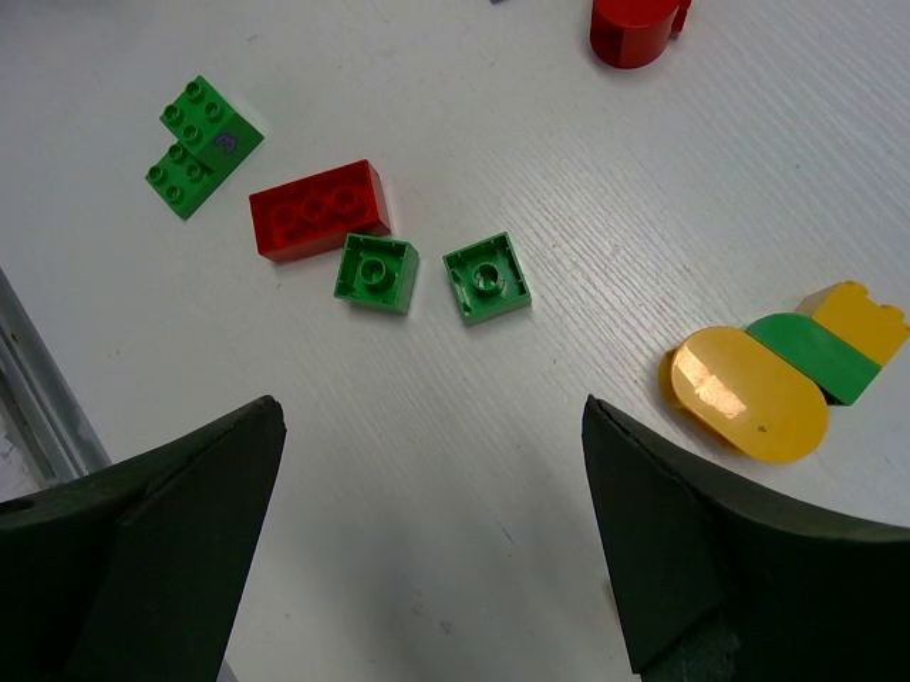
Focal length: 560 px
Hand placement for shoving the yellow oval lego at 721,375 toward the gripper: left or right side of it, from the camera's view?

right

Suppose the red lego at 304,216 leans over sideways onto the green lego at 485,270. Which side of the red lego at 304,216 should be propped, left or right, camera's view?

right

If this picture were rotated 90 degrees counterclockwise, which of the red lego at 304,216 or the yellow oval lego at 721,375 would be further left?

the red lego

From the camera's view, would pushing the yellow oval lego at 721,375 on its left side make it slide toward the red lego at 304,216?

no

